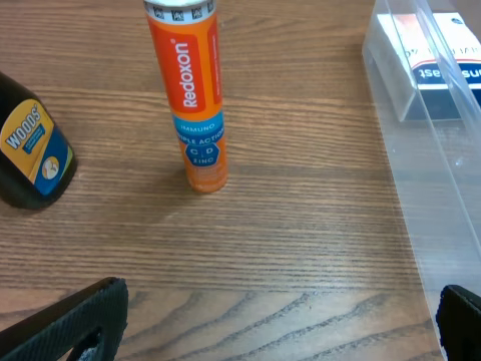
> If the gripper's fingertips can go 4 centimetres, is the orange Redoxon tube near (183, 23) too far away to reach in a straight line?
yes
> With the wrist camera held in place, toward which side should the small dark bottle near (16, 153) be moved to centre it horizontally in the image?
right
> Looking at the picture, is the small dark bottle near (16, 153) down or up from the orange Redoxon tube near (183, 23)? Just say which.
down
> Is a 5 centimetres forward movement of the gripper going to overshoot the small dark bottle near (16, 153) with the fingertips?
no
